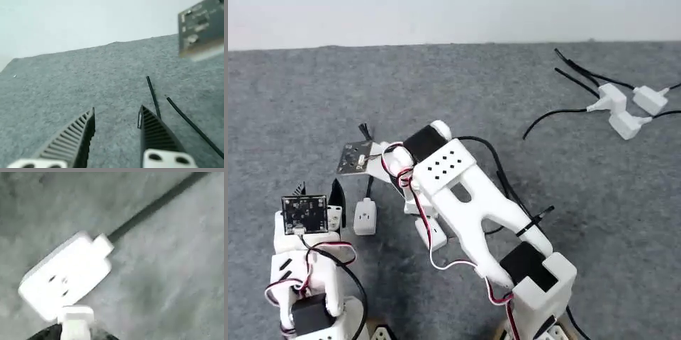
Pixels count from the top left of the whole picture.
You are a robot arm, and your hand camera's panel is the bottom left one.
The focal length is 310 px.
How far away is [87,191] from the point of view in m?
0.18

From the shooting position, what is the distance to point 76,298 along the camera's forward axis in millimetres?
199

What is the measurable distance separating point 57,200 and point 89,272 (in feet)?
0.15

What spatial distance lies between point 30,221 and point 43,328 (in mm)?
74

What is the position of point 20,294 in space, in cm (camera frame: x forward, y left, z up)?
(20.0, 6.0, -2.5)

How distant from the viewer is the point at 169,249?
198 mm

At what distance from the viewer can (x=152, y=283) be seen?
203 millimetres

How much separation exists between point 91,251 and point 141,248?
31 mm

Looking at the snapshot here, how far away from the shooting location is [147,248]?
19.6 cm

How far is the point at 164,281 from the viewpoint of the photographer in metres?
0.20

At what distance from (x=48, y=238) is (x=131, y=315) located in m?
0.08

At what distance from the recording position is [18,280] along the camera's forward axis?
19.7 centimetres

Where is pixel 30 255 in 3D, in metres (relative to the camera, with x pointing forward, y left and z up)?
(0.193, 0.051, 0.000)

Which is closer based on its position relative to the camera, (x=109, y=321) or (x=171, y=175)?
(x=171, y=175)

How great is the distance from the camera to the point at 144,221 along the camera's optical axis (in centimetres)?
19.2

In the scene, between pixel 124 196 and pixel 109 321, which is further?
pixel 109 321
